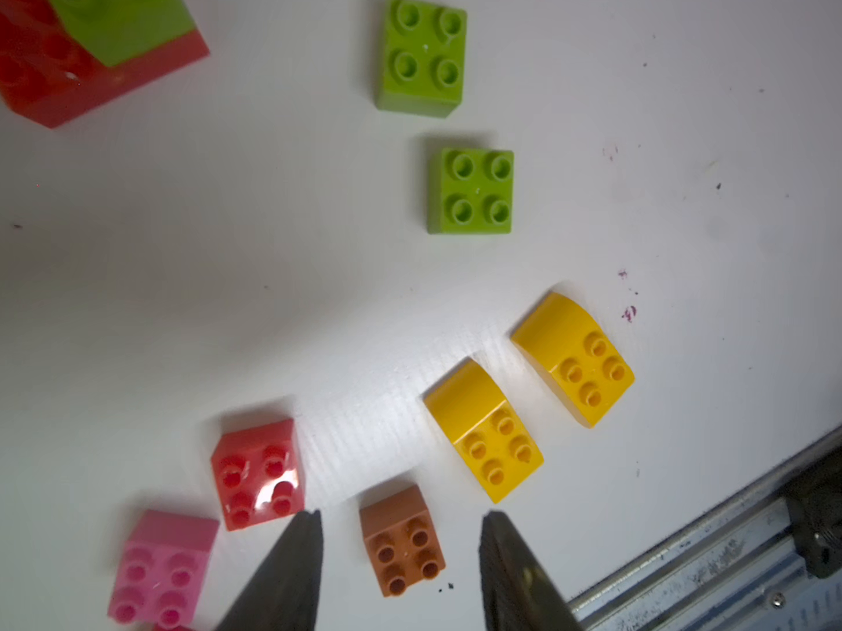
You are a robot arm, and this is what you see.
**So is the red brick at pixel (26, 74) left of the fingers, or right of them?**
Horizontally, the red brick at pixel (26, 74) is offset from the gripper to the left.

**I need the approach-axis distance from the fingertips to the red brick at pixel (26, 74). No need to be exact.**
Counting only the direction the gripper points, the red brick at pixel (26, 74) is ahead of the jaw tips by 8cm.

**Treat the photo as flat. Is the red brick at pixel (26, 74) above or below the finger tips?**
In the photo, the red brick at pixel (26, 74) is above the finger tips.

